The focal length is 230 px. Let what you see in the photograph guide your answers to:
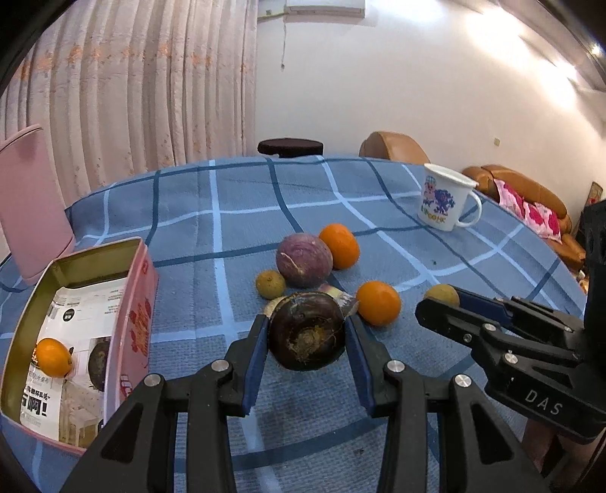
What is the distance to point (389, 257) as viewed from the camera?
26.3 cm

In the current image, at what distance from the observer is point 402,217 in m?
0.369

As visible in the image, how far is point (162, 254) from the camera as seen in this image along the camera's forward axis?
0.244 metres

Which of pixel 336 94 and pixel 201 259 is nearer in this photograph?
pixel 201 259

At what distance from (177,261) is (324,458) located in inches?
9.39

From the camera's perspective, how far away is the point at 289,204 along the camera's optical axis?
36.4cm

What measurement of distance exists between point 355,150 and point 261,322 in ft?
8.501

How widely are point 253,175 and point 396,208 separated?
0.260m

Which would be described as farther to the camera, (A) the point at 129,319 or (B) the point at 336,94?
(B) the point at 336,94

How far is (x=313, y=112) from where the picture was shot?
212.3 centimetres

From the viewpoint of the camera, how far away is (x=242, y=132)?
200.6 centimetres

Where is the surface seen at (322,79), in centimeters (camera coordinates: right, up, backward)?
(18.2, 189.8, -188.0)

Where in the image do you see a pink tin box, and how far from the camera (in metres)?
(132, 315), 0.133 metres

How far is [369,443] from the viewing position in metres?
0.107

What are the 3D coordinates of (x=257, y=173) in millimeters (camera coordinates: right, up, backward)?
(-82, 151, -376)

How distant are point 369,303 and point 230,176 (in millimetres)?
311

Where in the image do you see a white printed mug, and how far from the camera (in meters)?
[447, 202], 0.316 meters

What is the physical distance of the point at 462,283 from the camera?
0.237 m

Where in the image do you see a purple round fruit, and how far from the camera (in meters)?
(304, 259), 0.190 meters

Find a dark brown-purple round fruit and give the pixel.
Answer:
(307, 337)
